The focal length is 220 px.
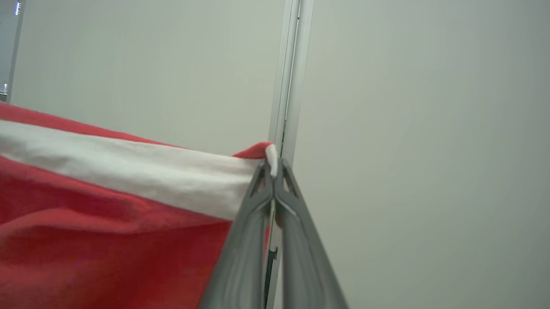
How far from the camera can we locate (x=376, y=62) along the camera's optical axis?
543 mm

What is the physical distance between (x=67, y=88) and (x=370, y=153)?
0.951 metres

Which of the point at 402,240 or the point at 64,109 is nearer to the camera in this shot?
the point at 402,240

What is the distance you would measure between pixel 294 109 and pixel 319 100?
68 mm

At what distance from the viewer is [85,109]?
65.7cm

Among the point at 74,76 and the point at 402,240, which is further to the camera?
the point at 74,76

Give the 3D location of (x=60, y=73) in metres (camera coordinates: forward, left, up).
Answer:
(0.674, 0.716, 0.271)

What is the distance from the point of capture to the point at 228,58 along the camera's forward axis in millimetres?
598

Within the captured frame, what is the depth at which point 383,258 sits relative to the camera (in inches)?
20.48

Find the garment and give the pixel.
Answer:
[106,203]

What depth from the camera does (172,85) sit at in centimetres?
61.8

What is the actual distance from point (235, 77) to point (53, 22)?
0.706m

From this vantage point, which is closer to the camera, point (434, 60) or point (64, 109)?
point (434, 60)

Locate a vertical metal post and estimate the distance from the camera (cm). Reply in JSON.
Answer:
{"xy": [287, 85], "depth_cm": 57.0}

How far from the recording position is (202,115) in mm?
603

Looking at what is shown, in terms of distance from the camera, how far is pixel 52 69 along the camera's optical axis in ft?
2.229

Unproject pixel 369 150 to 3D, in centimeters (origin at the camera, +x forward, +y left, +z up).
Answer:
(53.7, -23.8, 1.2)

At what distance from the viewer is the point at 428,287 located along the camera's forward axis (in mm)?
502

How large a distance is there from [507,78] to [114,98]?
3.527 ft
